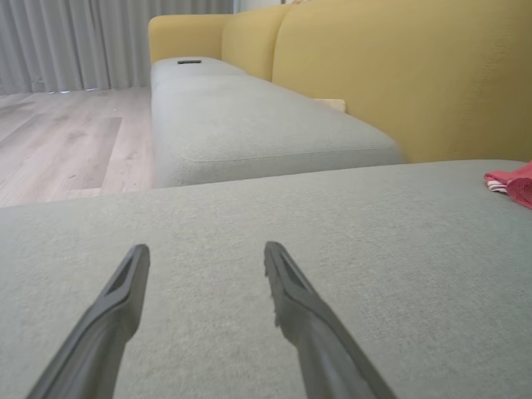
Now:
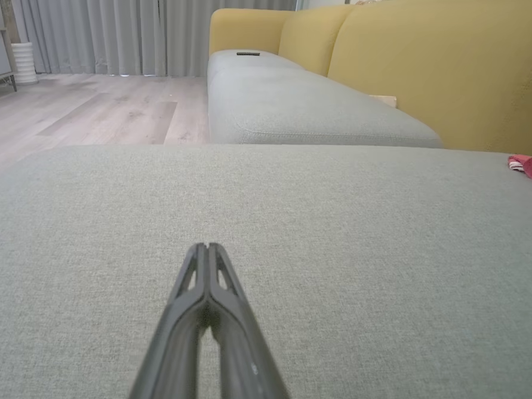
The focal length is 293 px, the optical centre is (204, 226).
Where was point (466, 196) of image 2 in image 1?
[458, 254]
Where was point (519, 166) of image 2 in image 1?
[501, 187]
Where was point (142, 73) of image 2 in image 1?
[83, 87]
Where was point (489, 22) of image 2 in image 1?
[434, 15]
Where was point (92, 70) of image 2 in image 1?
[28, 89]
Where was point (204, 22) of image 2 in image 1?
[142, 29]
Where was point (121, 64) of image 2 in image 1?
[59, 80]
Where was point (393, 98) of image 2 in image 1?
[341, 101]
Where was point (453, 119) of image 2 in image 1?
[407, 121]
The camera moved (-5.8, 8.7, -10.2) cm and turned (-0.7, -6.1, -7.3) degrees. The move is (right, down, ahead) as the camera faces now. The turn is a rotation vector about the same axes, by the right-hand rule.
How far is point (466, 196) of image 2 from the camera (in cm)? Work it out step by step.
Same point in image 1: (458, 254)
Lens distortion: too large to triangulate
Estimated depth ≈ 33.1 cm
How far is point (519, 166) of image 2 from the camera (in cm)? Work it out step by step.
Same point in image 1: (501, 187)
Lens distortion: too large to triangulate
Estimated depth ≈ 41.8 cm
